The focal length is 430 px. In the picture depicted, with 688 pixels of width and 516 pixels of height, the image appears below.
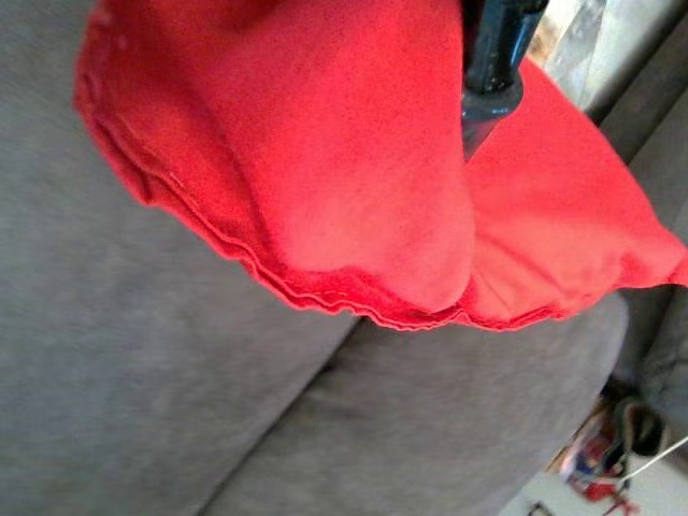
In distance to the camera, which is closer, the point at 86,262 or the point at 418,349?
the point at 86,262

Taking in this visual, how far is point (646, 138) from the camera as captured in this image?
98.9 centimetres

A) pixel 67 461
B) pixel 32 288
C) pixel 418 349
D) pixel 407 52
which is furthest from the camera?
pixel 418 349

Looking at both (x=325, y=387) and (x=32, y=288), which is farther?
(x=325, y=387)

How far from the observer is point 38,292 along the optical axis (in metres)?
0.226

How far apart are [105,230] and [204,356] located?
11.8cm

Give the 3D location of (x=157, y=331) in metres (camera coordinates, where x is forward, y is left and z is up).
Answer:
(0.276, 0.123, -0.049)

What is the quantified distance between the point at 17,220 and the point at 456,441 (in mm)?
361

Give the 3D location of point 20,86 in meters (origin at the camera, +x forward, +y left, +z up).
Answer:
(0.190, 0.147, 0.076)

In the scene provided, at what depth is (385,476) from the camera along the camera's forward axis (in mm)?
383

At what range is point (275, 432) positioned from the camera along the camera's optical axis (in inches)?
15.97

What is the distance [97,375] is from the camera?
0.267 metres

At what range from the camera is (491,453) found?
391 mm

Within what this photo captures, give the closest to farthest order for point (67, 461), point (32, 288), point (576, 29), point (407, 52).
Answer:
point (407, 52) → point (32, 288) → point (67, 461) → point (576, 29)

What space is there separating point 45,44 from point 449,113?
21.2 cm

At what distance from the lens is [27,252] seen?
0.706 feet

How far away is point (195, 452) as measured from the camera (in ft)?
1.163

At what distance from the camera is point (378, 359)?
385 millimetres

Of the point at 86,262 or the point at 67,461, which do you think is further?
the point at 67,461

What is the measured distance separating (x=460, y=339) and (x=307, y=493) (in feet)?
0.659

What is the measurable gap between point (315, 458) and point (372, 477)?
0.178ft

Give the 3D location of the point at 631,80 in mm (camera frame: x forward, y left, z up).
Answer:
(1094, -738, 456)
